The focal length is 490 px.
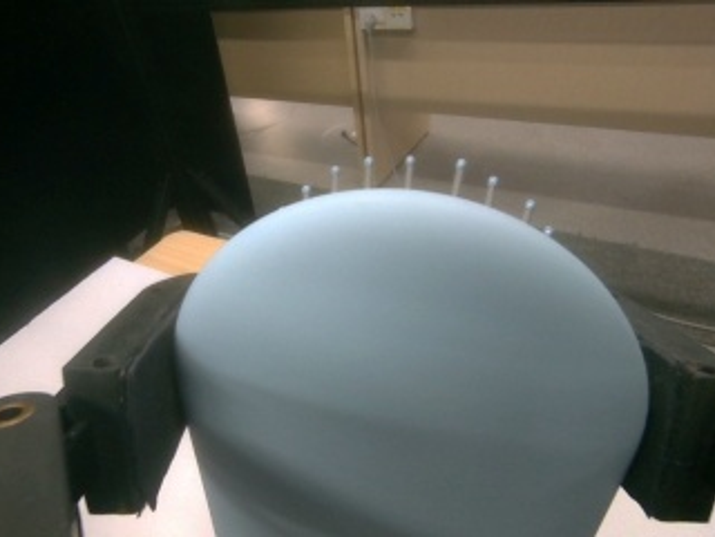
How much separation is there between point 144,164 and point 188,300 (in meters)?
1.54

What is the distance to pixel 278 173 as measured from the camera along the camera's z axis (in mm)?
2195

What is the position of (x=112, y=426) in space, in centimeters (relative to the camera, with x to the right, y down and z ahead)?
(-3.4, 2.2, 6.6)

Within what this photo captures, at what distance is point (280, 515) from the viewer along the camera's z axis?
7.7cm

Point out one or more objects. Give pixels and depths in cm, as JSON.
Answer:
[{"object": "blue hairbrush", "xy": [405, 359], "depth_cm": 6.8}]

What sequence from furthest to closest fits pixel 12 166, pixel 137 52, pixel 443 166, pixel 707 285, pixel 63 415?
pixel 443 166, pixel 707 285, pixel 137 52, pixel 12 166, pixel 63 415

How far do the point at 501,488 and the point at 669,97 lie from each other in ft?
5.36

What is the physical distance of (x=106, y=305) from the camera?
1.676 feet

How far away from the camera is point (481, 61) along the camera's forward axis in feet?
5.00

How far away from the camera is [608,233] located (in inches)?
64.93

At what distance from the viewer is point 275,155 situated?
92.45 inches

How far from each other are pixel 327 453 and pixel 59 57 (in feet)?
4.59

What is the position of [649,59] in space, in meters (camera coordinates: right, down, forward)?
(0.781, -0.562, 1.342)

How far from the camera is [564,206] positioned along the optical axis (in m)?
1.79

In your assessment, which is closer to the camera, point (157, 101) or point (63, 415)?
point (63, 415)

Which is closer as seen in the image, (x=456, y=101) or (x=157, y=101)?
(x=157, y=101)

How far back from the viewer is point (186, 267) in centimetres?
58.1
